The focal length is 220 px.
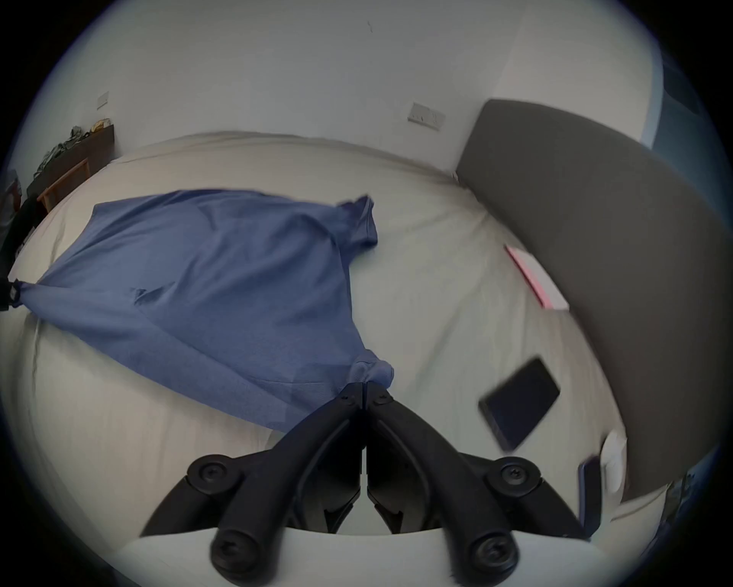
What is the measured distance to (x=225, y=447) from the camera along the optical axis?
11.0 cm

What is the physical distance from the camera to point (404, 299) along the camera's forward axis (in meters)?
0.262

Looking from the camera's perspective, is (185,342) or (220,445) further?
(185,342)

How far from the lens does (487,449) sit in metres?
0.156

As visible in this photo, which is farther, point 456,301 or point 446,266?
point 446,266

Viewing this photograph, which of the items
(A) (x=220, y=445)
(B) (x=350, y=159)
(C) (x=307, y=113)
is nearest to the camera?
(A) (x=220, y=445)

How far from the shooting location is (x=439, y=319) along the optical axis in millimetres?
256

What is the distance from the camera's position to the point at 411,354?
0.212 metres

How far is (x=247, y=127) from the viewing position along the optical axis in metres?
0.753

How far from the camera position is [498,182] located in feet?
2.177

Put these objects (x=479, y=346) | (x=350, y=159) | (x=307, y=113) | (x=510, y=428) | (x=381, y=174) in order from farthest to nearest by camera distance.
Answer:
(x=307, y=113)
(x=350, y=159)
(x=381, y=174)
(x=479, y=346)
(x=510, y=428)

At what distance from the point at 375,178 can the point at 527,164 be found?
53.4 centimetres

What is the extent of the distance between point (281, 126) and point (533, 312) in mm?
1202

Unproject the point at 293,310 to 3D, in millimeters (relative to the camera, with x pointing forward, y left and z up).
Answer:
(193, 68, -15)

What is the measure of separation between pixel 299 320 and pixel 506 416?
9.51 inches

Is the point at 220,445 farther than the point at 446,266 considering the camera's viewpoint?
No

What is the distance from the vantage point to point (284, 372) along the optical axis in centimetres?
15.2

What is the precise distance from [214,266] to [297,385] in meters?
0.155

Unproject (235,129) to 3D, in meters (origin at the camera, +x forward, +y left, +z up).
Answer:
(0.745, 0.656, 0.823)

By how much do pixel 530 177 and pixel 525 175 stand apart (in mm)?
29

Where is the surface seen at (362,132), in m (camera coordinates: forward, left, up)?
(0.858, 0.018, 0.775)

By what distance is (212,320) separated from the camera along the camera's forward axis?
6.44 inches

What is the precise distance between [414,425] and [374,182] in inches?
22.68
